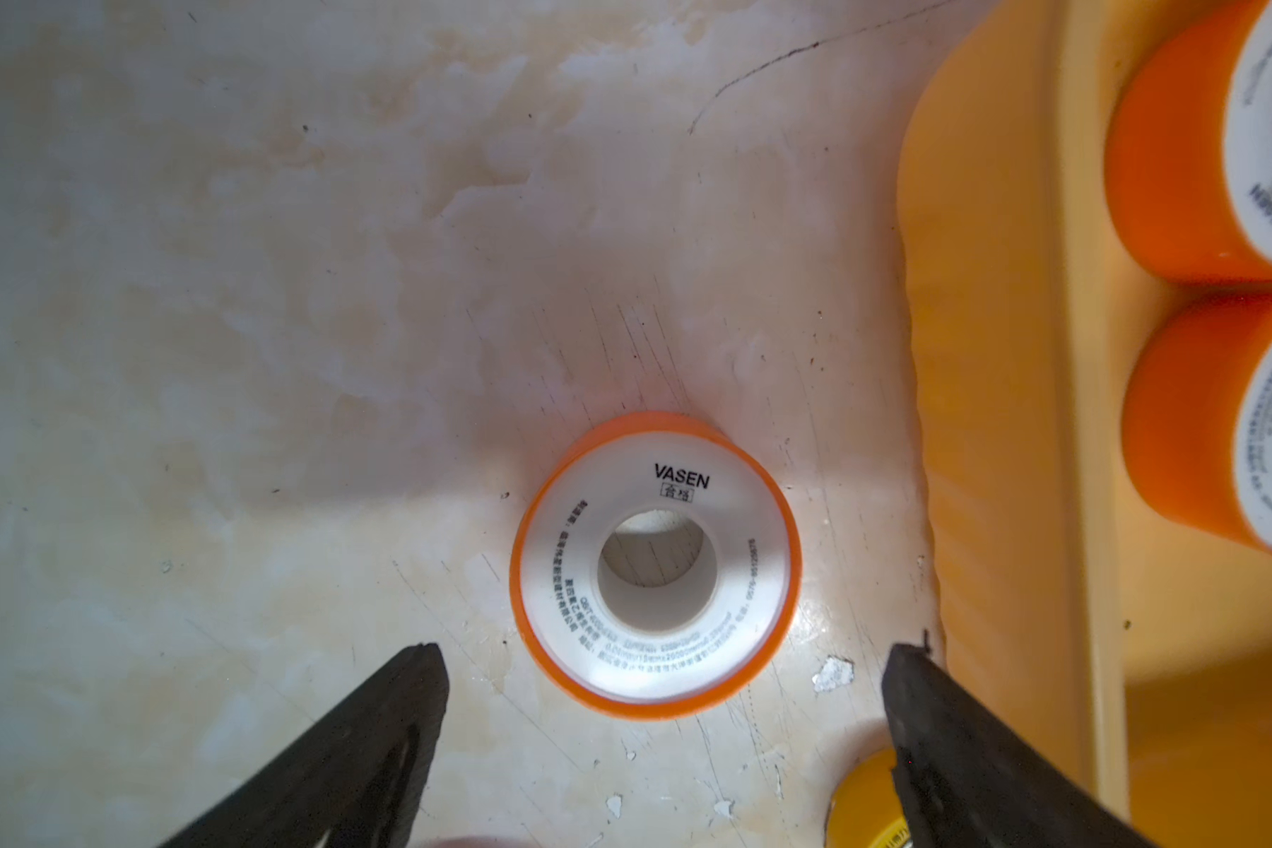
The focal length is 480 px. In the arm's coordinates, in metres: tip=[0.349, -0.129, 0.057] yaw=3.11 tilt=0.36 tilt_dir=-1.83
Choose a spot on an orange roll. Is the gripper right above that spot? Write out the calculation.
Orange roll: at (654, 564)
Where the gripper would land: (639, 574)
Error right in the image ≈ 0.004 m
Error up in the image ≈ 0.002 m
Image right, in the arm's axes = (cos(yaw), sin(yaw)) = (cos(3.11), sin(3.11)) = (-1.000, 0.032)
Image up, in the arm's axes = (-sin(yaw), cos(yaw)) = (-0.032, -1.000)
Move = error right × image right + error up × image up = 0.004 × (-1.000, 0.032) + 0.002 × (-0.032, -1.000) = (-0.004, -0.002) m
Goal = tip + move = (0.349, -0.129) + (-0.004, -0.002) = (0.345, -0.131) m
Distance to move = √((-0.004)² + (-0.002)²) = 0.004 m
Lined up (within 0.02 m)? 0.004 < 0.02, so yes
